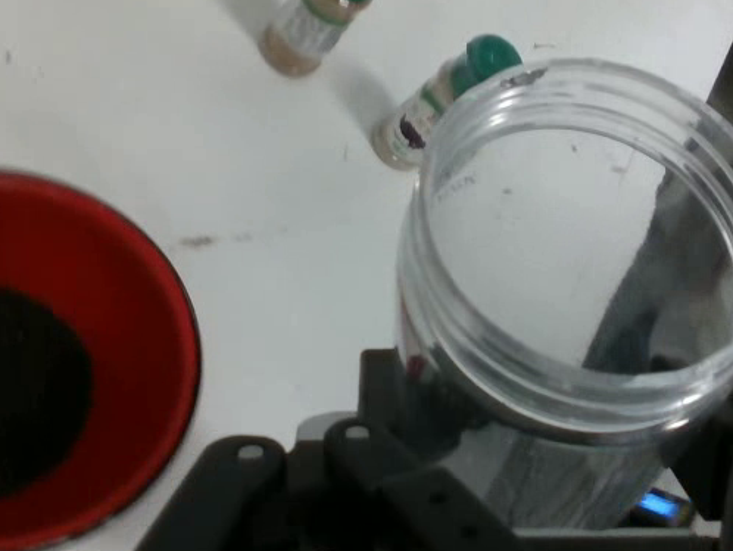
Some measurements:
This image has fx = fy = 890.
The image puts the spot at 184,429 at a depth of 367 mm.
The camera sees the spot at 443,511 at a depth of 113 mm.
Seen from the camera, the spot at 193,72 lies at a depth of 503 mm.
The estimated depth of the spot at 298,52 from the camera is 514 mm.
